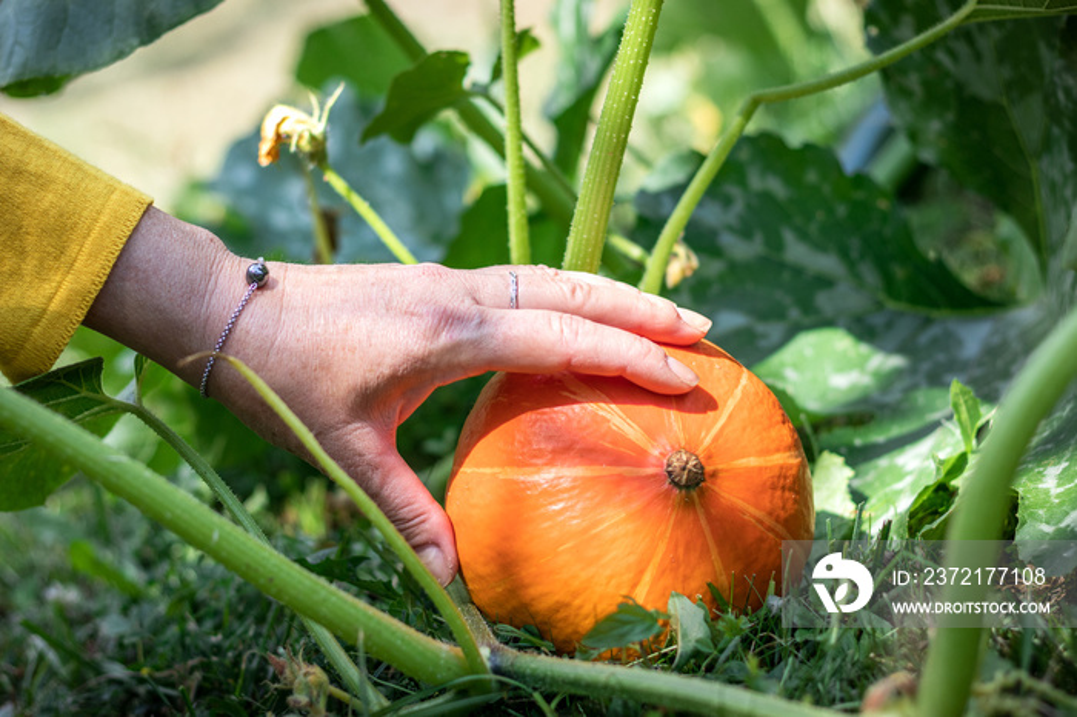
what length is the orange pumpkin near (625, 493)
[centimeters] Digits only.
13.7

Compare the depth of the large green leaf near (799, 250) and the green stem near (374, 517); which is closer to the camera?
green stem

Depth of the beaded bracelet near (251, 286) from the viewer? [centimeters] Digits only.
54.6

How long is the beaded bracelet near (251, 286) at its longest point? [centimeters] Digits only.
5.8

